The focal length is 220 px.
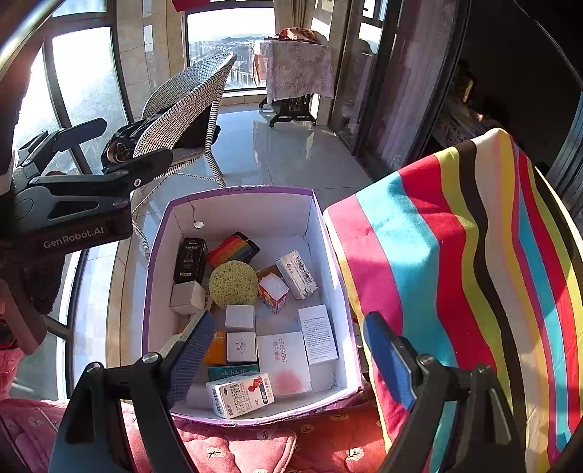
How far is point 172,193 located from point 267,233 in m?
0.994

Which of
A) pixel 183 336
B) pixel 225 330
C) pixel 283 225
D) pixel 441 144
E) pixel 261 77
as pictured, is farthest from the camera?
pixel 261 77

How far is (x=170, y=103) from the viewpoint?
681mm

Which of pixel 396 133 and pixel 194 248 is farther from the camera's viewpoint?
pixel 396 133

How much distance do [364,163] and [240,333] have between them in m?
1.364

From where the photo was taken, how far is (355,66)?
110.7 cm

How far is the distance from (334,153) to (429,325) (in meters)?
1.412

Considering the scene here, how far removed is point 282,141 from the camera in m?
1.427

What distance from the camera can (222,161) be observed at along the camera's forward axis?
1271 millimetres

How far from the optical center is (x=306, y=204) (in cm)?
35.2

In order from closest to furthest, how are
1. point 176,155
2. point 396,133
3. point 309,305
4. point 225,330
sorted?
point 225,330 < point 309,305 < point 176,155 < point 396,133

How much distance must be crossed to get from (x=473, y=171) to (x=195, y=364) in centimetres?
38.2

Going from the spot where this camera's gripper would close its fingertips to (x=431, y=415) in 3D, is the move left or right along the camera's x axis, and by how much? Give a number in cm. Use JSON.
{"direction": "right", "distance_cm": 4.0}

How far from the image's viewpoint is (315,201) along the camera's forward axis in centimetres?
32.7

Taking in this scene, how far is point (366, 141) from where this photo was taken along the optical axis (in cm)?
126.9

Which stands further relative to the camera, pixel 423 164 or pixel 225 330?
pixel 225 330

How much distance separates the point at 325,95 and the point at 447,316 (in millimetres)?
1631

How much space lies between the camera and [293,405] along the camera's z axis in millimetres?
213

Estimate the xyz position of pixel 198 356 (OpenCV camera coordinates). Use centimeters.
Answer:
(-4.1, 4.8, 8.7)

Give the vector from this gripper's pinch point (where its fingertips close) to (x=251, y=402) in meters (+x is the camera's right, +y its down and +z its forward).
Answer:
(-0.042, 0.132, 0.072)

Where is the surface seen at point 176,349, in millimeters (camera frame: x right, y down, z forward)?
(-44, 40, 74)

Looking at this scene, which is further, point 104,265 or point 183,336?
point 104,265

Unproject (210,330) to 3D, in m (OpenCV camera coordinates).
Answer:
(-0.040, 0.041, 0.104)

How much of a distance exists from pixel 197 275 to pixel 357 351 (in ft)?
0.814

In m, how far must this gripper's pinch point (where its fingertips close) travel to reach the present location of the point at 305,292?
0.214

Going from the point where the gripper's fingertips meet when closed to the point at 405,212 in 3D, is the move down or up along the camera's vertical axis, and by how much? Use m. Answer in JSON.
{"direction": "up", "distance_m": 0.076}

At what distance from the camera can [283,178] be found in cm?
119.9
